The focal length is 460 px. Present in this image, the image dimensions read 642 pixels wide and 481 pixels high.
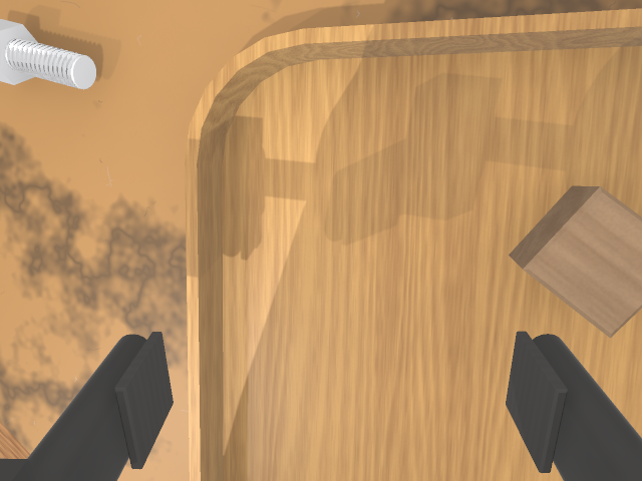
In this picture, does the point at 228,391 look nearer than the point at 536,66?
No

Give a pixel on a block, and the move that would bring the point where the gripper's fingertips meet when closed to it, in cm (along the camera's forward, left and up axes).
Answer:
[588, 256], offset (0.3, -6.1, 2.6)

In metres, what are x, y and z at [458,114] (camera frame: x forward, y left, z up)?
(0.140, -0.042, 0.038)

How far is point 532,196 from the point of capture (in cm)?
13.8

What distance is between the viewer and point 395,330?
153 mm

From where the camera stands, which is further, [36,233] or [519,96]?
[36,233]

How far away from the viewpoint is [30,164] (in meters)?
0.184

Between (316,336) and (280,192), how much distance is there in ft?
0.166

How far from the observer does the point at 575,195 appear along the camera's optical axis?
0.405ft

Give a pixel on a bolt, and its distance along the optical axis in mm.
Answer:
(40, 60), 160 mm

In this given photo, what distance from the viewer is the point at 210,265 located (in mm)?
156

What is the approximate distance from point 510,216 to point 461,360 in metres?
0.048

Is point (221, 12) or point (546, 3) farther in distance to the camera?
point (221, 12)

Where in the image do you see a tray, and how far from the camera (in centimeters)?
(396, 242), 14.9 centimeters

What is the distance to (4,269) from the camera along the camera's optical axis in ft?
0.633

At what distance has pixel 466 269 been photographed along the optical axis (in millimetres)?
145

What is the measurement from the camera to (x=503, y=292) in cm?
14.3

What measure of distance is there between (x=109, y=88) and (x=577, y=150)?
15.9cm

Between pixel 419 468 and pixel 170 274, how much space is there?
112mm

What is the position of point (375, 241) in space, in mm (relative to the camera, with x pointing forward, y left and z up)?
(151, -18, 0)
